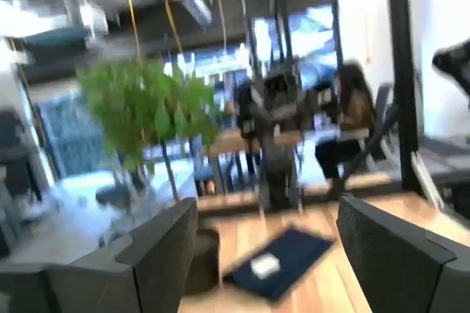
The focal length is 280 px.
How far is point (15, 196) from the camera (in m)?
3.61
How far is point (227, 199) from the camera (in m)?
0.96
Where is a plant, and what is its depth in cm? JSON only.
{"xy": [144, 104], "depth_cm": 40.7}
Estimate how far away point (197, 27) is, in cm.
442.6
